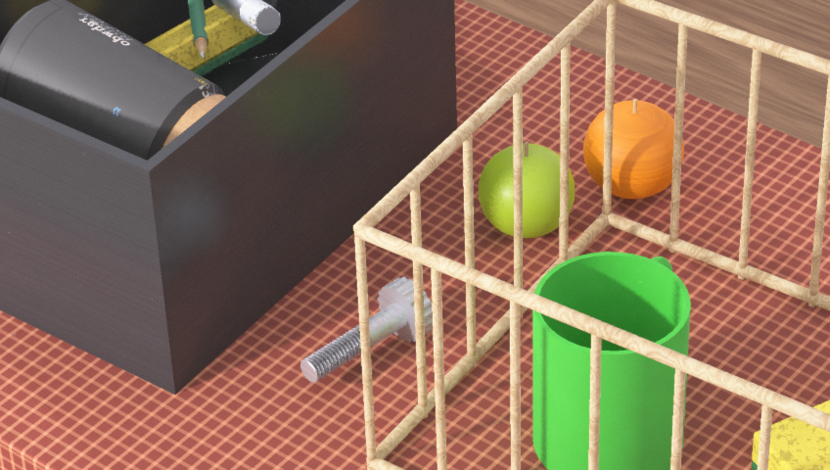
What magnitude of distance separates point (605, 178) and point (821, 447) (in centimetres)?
26.1

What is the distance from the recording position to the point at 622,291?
150.3 cm

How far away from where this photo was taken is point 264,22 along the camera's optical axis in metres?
1.64

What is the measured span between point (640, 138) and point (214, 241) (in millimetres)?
293

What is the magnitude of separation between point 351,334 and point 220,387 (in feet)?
0.28

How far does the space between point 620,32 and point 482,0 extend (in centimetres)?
19.1

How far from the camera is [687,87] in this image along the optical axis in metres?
3.21

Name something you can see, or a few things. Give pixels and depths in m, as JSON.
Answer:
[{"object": "bolt", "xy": [381, 328], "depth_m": 1.567}, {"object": "jar", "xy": [100, 79], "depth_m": 1.540}]

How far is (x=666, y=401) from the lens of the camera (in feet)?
4.79

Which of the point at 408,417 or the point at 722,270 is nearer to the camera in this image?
the point at 408,417

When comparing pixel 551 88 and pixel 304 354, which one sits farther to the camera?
pixel 551 88

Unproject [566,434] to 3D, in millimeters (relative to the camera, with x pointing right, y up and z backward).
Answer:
(85, -112, -1472)

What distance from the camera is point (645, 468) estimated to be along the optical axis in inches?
58.39

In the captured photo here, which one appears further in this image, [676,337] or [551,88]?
[551,88]

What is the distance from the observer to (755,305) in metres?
1.61

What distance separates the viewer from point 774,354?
157.5 centimetres

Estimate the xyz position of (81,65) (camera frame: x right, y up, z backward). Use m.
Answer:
(-0.198, 0.101, -1.546)

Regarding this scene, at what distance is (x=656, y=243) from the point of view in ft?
5.43
